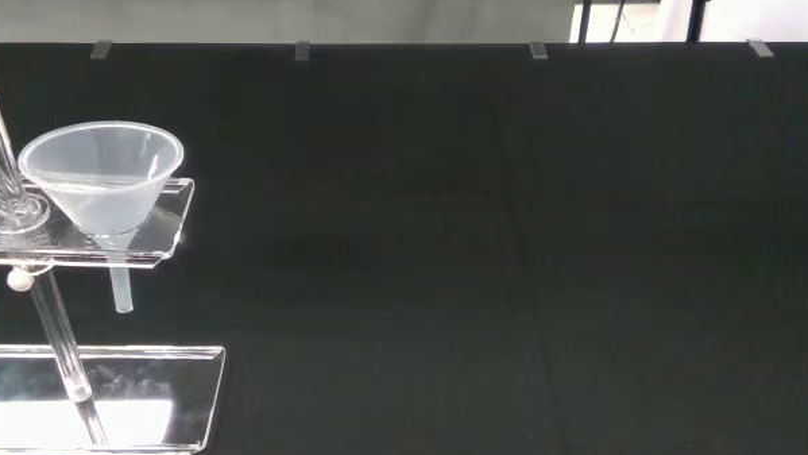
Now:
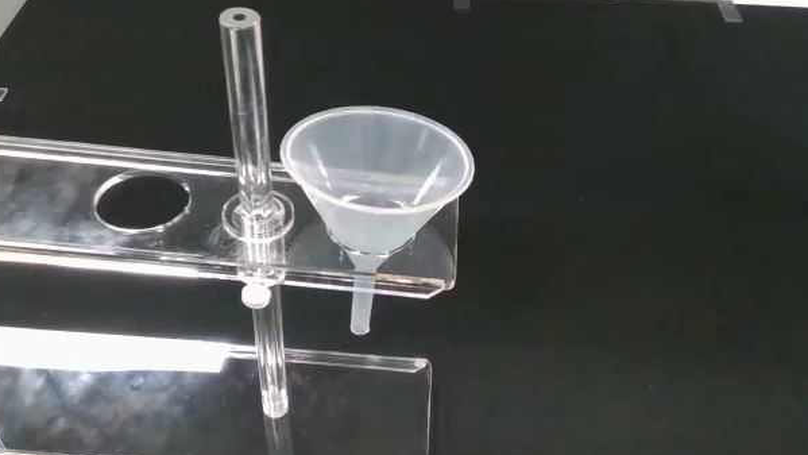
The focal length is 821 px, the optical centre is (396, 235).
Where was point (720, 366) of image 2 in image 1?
[479, 336]
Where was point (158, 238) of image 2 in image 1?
out of view
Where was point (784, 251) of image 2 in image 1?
[551, 242]
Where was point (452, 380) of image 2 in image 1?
[245, 362]
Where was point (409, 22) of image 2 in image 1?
[253, 72]
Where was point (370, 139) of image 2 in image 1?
[109, 146]
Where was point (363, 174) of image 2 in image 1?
[100, 174]
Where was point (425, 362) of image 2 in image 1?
[220, 349]
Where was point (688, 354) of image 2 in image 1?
[453, 328]
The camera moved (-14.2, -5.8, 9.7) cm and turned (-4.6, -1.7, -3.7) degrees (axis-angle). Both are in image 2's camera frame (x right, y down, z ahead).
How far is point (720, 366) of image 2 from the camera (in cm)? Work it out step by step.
Match in image 1: (479, 336)
Lens distortion: small
Without the rotation = (479, 336) rotated by (4.6, 1.7, 3.7) degrees = (498, 276)
Parallax in x = 498 − 720 = -222 px
Pixels from centre = 498 − 396 = 102 px
Depth = (focal length × move right − pixels from centre × move ahead) / parallax = (821 × (-14.2) − 102 × 9.7) / (-222) = (-11658.2 − 989.4) / (-222) = -12647.6 / (-222) = 57.0 cm
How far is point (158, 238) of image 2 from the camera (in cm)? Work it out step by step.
Match in image 1: out of view, so can't triangulate
Depth ≈ 38.7 cm
